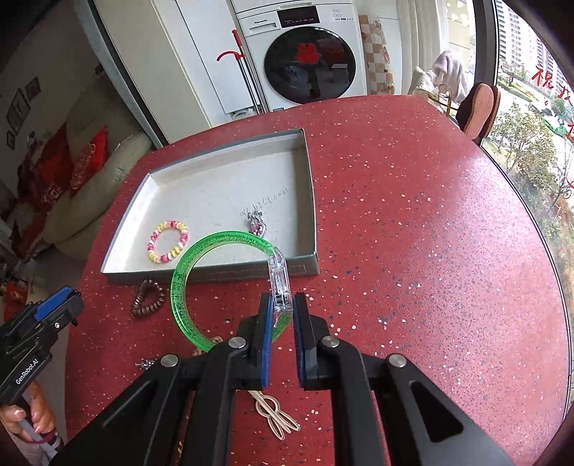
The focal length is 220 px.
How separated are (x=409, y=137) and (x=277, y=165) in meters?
0.22

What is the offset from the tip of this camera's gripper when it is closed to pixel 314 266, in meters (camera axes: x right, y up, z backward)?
(0.028, 0.018, -0.058)

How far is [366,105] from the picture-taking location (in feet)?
1.19

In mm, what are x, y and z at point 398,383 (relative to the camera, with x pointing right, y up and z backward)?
(35, -41, -49)

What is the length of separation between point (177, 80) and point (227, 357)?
42.84 inches

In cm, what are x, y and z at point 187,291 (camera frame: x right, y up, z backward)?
(-10.4, -5.2, -22.6)

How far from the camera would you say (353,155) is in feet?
0.93

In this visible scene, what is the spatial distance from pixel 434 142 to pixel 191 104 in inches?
39.15

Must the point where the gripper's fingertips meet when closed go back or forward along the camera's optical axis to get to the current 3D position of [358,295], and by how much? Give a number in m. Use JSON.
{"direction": "forward", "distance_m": 0.052}

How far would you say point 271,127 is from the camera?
378 mm

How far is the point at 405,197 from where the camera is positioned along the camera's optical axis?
0.22 meters

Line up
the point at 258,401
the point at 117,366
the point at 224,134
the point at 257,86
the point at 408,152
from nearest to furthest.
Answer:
the point at 258,401 → the point at 117,366 → the point at 408,152 → the point at 224,134 → the point at 257,86

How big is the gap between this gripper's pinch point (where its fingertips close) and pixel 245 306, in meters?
0.08

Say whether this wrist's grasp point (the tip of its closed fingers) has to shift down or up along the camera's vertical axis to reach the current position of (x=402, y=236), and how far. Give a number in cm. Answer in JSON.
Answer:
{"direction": "up", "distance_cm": 4.5}

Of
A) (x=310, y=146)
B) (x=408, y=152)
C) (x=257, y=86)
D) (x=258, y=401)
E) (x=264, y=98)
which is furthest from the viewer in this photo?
(x=264, y=98)

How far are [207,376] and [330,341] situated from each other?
4.4 cm

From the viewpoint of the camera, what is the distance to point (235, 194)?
0.937 ft

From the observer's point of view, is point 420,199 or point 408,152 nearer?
point 420,199

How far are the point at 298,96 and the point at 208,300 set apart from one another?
1.24 metres

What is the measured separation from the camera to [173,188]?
34.5cm

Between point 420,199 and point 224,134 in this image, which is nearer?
point 420,199

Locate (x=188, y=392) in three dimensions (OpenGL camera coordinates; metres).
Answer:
(-0.032, -0.051, -0.058)

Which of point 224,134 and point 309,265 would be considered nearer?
point 309,265

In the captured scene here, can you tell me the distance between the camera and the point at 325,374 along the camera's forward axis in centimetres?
6.2

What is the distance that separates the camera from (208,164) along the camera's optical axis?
336 mm

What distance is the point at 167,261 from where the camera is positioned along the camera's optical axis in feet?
0.83

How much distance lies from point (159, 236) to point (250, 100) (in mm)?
1175
